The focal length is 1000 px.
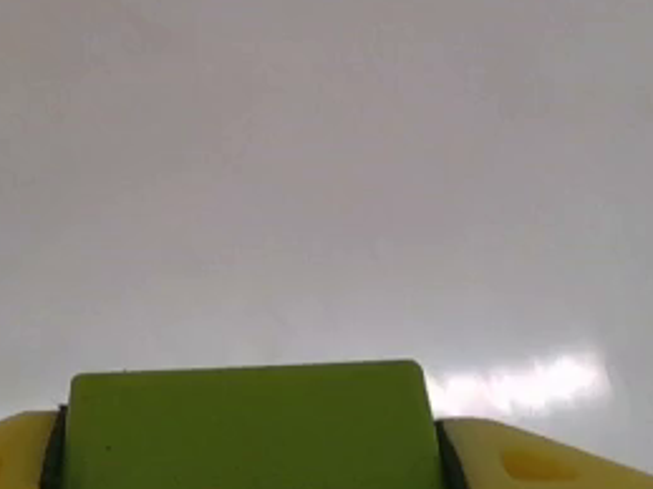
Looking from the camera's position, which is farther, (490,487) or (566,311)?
(566,311)

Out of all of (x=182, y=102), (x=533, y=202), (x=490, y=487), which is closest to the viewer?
(x=490, y=487)

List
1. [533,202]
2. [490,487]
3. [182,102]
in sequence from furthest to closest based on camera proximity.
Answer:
[533,202] → [182,102] → [490,487]

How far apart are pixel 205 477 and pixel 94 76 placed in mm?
148

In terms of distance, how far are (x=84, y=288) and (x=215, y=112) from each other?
0.165 ft

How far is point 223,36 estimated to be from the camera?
21.6 centimetres

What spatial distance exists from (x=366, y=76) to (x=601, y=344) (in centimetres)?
9.5

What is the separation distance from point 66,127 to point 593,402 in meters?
0.152

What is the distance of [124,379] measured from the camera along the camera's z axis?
0.088m

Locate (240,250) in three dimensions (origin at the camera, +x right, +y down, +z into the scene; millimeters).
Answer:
(-20, 1, 233)

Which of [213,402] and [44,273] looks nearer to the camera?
[213,402]

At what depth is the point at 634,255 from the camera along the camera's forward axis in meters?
0.260

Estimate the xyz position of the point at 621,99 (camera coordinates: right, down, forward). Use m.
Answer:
(0.072, -0.036, 0.246)

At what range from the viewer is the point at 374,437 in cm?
8.5

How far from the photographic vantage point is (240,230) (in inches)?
9.11

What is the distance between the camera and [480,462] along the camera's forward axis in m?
0.084

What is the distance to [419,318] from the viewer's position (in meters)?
0.250

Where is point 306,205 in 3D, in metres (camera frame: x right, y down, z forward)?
(-0.005, -0.009, 0.234)

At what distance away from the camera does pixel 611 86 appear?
0.802 feet

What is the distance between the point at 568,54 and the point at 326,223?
71 mm

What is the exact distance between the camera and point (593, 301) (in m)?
0.261

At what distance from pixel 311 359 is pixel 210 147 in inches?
2.30
